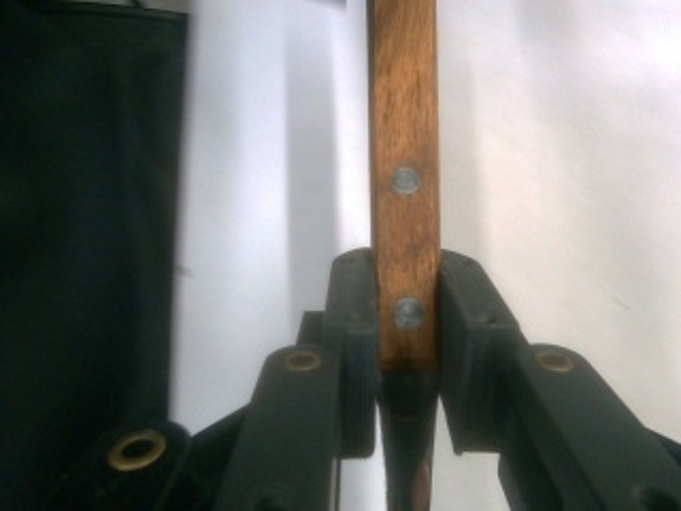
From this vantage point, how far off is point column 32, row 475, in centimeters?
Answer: 14.4 centimeters
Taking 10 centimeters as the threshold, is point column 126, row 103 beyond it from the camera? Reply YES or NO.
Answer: YES
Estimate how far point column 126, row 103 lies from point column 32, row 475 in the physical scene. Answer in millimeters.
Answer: 151 millimeters
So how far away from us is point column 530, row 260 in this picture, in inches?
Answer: 6.1 inches
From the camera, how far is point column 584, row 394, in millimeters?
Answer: 59 millimeters
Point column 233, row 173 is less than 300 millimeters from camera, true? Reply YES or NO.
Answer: YES
